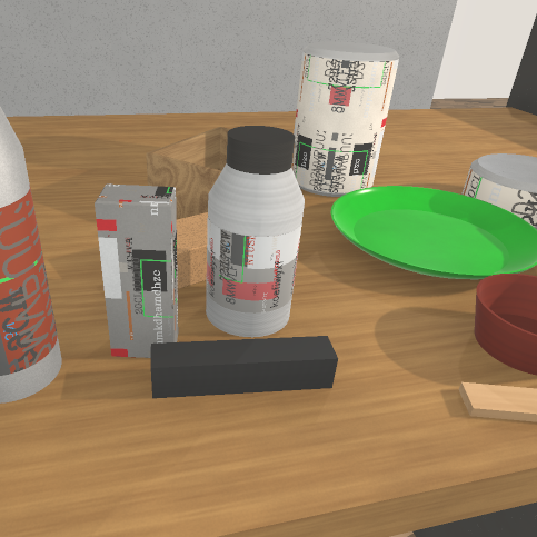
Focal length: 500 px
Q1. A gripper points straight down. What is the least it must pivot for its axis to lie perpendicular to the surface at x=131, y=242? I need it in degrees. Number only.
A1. 90

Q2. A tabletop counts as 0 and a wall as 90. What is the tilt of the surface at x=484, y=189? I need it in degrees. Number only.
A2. 90

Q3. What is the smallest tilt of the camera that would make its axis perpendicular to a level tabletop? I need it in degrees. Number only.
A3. 60

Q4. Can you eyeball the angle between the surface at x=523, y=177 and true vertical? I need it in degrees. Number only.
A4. 89

